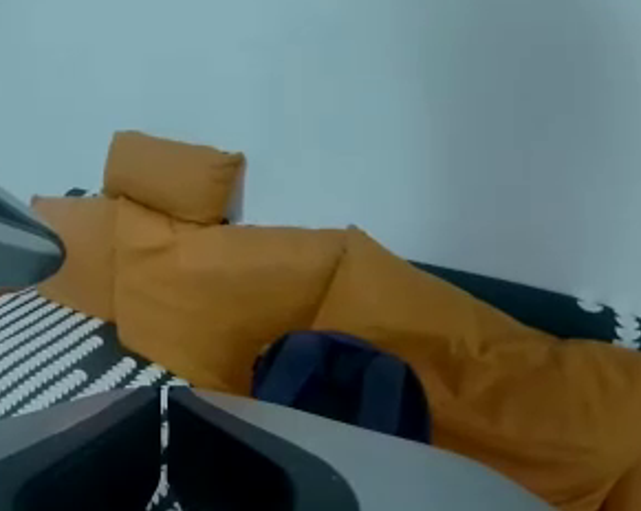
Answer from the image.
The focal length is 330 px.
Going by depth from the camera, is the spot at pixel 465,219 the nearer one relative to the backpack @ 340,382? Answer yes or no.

No.

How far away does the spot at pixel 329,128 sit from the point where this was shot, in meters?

0.550 meters.

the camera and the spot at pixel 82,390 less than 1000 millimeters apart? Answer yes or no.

Yes.

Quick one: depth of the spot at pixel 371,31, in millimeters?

460 millimeters.

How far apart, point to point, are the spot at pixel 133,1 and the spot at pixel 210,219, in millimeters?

530 millimeters.

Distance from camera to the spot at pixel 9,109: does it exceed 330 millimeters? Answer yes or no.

Yes.

